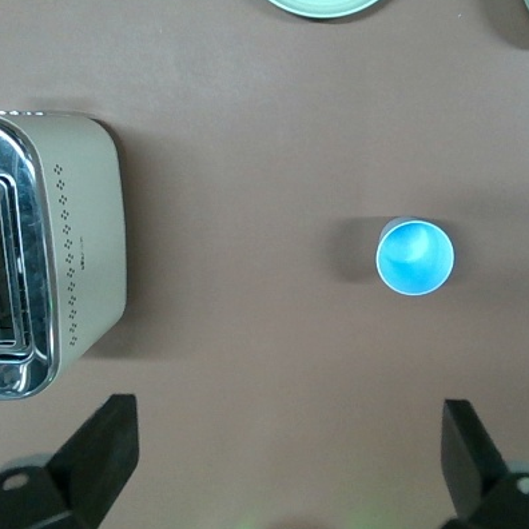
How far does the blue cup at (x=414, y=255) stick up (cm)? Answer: 6.8 centimeters
